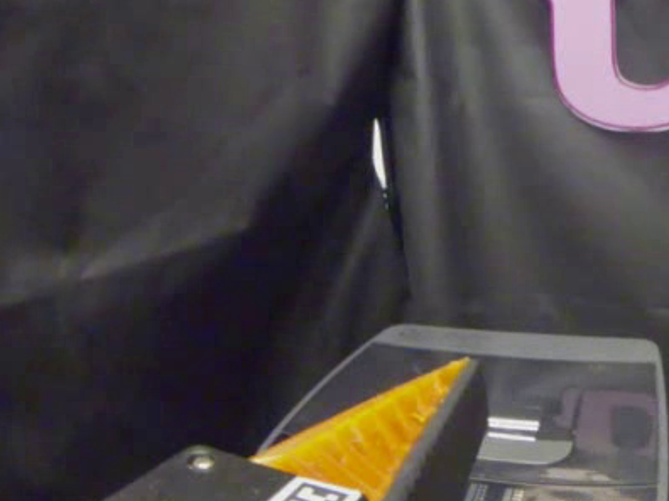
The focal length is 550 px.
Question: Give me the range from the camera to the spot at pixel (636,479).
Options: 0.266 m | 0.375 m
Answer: 0.375 m

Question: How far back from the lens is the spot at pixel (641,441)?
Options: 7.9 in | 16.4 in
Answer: 16.4 in

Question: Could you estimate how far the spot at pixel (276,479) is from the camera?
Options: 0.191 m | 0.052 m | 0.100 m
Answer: 0.100 m

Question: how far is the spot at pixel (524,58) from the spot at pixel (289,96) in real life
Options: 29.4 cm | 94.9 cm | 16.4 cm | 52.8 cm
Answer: 29.4 cm

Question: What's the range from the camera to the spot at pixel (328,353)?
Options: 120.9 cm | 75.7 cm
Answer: 75.7 cm

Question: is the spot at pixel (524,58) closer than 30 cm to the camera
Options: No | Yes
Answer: No

